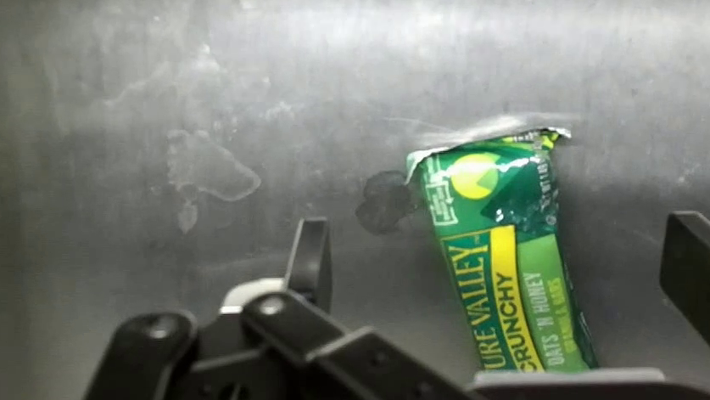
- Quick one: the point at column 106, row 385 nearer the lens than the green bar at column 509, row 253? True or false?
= true
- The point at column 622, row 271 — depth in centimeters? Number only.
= 21.6
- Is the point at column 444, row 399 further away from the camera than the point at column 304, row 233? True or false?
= false
